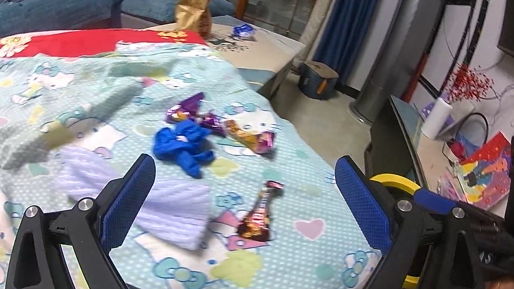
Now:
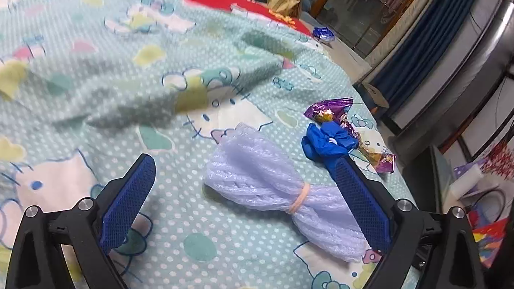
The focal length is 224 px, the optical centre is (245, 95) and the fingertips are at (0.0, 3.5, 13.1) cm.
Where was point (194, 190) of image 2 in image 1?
[62, 198]
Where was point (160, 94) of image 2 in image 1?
[32, 139]
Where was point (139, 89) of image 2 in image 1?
[23, 140]
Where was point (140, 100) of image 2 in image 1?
[22, 146]
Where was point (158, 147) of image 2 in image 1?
[39, 174]
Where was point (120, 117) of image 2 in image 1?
[15, 160]
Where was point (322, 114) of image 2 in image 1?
[177, 116]
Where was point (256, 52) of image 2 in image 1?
[120, 82]
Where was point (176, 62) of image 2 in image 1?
[51, 113]
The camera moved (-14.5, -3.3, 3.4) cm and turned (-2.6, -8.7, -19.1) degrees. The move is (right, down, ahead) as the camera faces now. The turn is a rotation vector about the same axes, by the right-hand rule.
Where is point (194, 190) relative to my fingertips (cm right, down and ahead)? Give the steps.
In image 1: (62, 198)
Lens distortion: too large to triangulate
Depth by eye ~ 14.3 cm
Right of the camera ~ -3.6 cm
Down from the camera ~ 6.6 cm
Offset = (right, down, depth) - fingertips = (-3.6, 6.6, 14.3) - (0.0, 3.5, 13.1) = (-3.6, 3.1, 1.2) cm
Between the fingers? no
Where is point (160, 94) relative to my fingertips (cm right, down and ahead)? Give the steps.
In image 1: (32, 139)
Lens distortion: too large to triangulate
Depth by eye ~ 15.5 cm
Right of the camera ~ -6.3 cm
Down from the camera ~ -0.1 cm
Offset = (right, down, depth) - fingertips = (-6.3, -0.1, 15.5) - (0.0, 3.5, 13.1) = (-6.3, -3.6, 2.4) cm
Between the fingers? no
